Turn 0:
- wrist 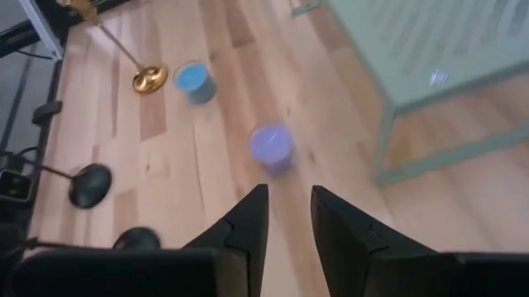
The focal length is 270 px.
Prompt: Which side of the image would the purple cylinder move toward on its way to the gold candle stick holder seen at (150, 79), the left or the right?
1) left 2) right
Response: 1

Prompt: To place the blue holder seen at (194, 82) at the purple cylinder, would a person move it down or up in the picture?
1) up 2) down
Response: 2

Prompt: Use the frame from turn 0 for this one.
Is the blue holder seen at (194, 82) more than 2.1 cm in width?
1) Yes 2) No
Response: 1

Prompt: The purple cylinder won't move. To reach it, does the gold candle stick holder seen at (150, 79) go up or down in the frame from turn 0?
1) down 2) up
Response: 1

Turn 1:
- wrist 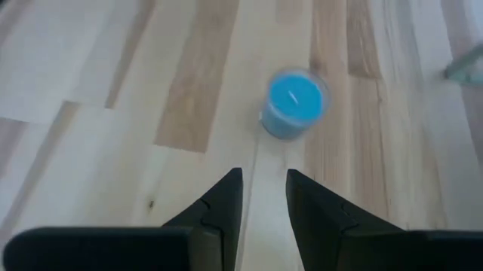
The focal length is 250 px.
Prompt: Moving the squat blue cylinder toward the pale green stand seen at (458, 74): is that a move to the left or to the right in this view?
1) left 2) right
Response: 2

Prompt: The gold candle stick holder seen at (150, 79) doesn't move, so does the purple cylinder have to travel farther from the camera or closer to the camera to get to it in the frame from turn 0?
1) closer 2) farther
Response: 2

